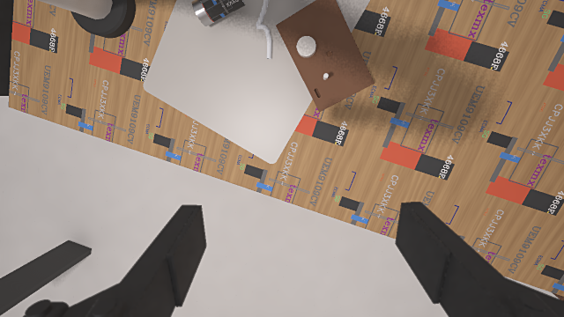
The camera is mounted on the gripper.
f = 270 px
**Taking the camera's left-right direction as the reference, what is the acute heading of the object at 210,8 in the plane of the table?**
24 degrees.

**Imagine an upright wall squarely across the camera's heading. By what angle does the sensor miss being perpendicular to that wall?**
14 degrees.

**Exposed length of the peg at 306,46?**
1.3 centimeters.

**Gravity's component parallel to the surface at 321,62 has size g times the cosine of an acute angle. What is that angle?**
90 degrees.

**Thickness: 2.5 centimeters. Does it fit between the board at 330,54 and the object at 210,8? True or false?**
True.

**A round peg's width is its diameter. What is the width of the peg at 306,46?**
2.4 centimeters.

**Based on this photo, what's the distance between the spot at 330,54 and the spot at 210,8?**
16.5 centimeters.

